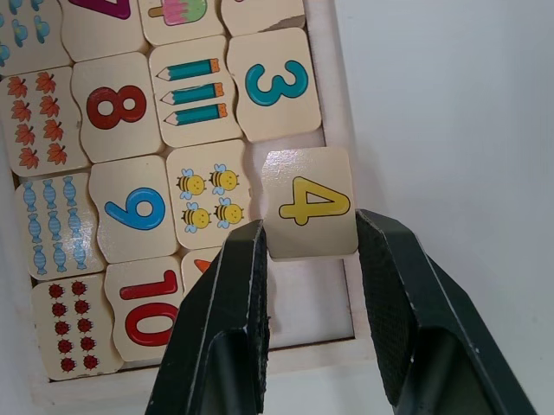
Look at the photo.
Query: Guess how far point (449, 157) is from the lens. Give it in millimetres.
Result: 117
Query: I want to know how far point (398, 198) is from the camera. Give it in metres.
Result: 0.118
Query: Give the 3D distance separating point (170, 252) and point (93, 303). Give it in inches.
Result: 1.4
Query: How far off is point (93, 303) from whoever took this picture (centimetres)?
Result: 11.9
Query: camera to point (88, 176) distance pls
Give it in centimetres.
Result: 11.7
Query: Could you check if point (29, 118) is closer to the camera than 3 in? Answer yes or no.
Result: no
